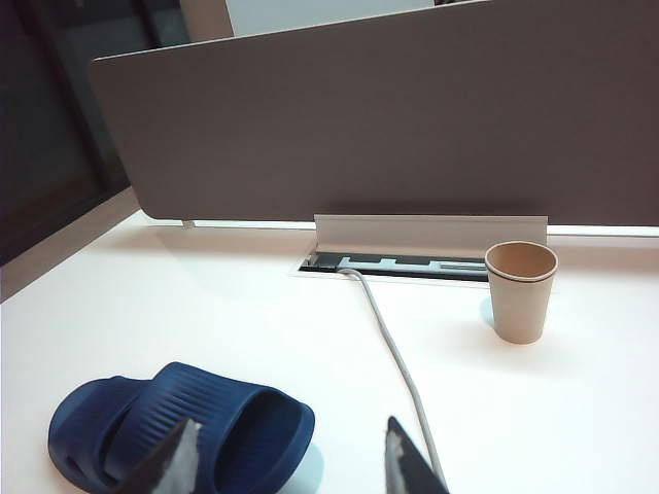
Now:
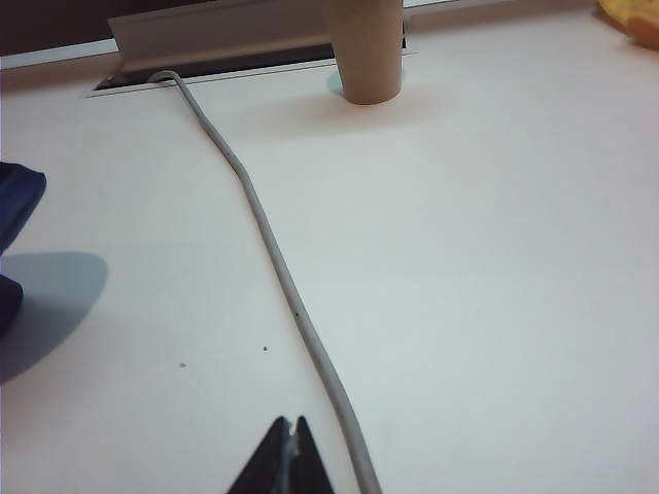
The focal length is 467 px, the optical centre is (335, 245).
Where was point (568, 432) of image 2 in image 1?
out of view
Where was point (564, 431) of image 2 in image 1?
out of view
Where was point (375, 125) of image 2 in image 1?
[519, 367]
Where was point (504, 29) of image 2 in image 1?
[636, 282]
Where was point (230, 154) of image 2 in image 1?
[405, 370]
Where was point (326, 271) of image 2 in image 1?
out of view
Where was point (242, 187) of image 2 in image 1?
[415, 405]
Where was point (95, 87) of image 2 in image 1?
[299, 266]
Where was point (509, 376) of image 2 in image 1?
out of view
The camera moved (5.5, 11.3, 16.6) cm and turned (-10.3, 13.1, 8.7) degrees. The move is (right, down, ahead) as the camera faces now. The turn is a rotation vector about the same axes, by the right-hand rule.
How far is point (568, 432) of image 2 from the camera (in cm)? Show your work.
In image 1: out of view, so can't triangulate
Estimated depth ~ 17.7 cm
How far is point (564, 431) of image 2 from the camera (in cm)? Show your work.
In image 1: out of view, so can't triangulate
Estimated depth ~ 17.7 cm
